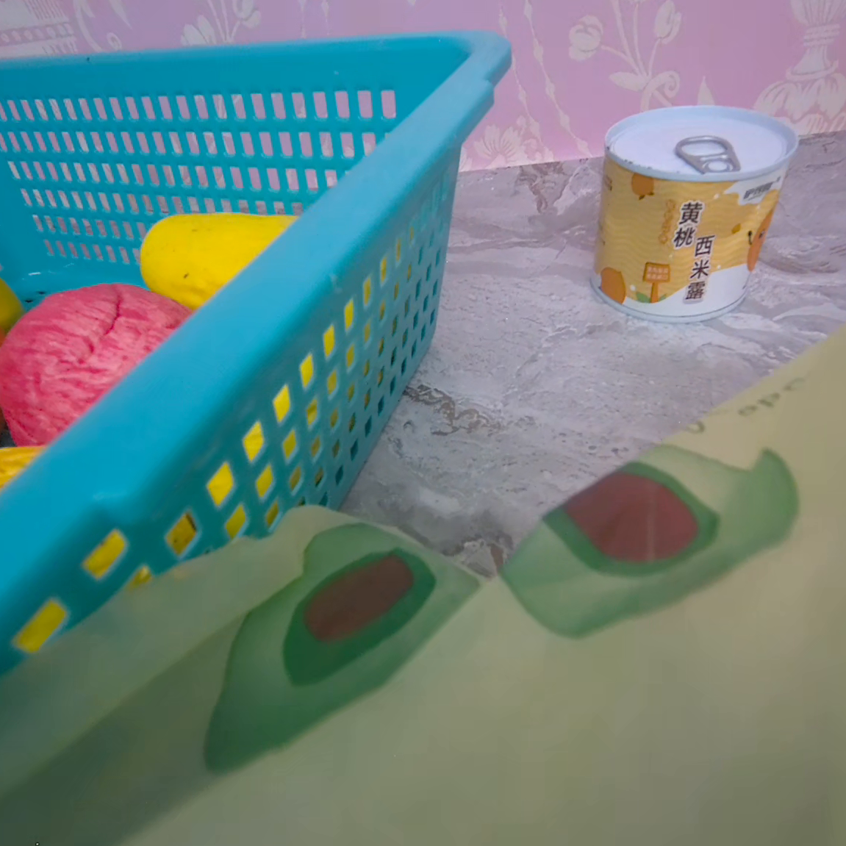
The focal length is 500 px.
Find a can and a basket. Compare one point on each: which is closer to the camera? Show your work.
Can: pixel (693, 163), depth ≈ 19.6 cm
Basket: pixel (17, 167), depth ≈ 28.0 cm
Depths: 19.6 < 28.0
Closer to the camera: can
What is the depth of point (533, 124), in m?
0.378
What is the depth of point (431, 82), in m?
0.189
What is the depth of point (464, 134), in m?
0.124
